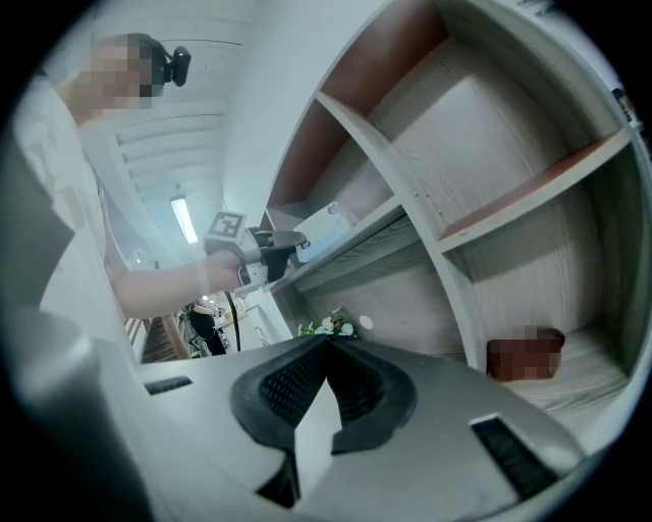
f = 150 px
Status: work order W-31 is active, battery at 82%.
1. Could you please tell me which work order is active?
The active work order is W-31.
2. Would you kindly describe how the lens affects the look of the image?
Strong fisheye distortion with dark corners
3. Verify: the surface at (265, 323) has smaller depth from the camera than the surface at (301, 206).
No
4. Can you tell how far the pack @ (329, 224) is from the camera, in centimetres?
31.5 centimeters
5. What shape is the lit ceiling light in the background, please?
Long and narrow, like a bar
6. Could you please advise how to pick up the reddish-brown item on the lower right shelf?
Approach it from the open front of the shelf and close the jaws around it gently, keeping clear of the shelf walls.
